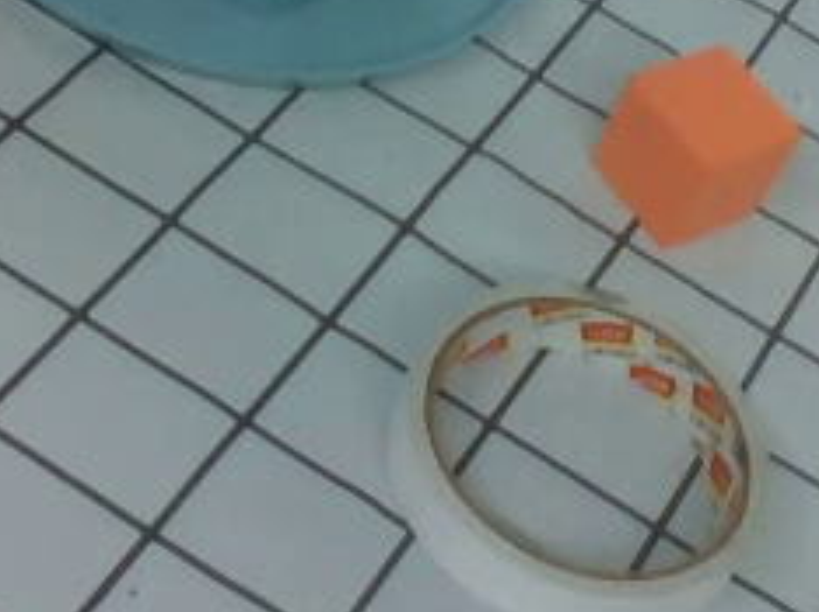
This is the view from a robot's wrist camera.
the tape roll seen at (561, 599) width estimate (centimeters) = 9.0
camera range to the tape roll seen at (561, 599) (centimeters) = 49.0
